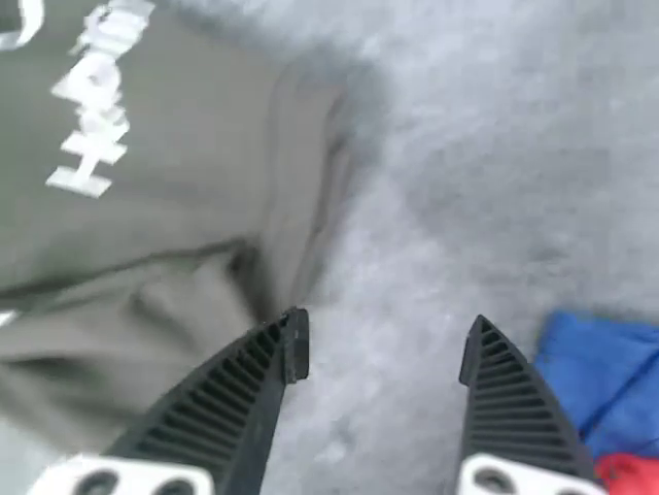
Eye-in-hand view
[request] Estimate the real-world distance between point (x=35, y=423) and point (x=180, y=193). No need to be exact.
[reply] around 102mm
[request] Point (x=531, y=50) — depth? No need to be exact.
[reply] around 180mm
[request] Check: point (x=478, y=249) nearer than 500mm to camera? Yes or no?
[reply] yes
[request] depth from camera for point (x=35, y=423)
No need to be exact.
[reply] around 175mm
[request] Is it point (x=180, y=193) or point (x=558, y=476) that's farther from the camera?
[reply] point (x=180, y=193)
